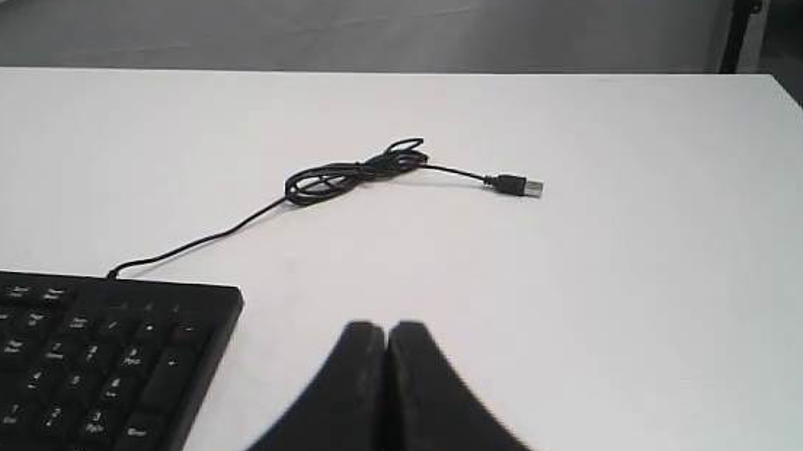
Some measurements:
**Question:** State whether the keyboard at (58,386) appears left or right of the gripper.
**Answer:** In the photo, the keyboard is found to the left of the gripper.

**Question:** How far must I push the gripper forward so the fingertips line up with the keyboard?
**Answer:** Along the gripper's pointing direction, the keyboard lies ahead of the fingertips by 155 mm.

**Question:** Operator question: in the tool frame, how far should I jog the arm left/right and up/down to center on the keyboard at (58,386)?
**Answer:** The alignment correction needed for the keyboard at (58,386) in the end effector's frame is 131 mm left and 99 mm down.

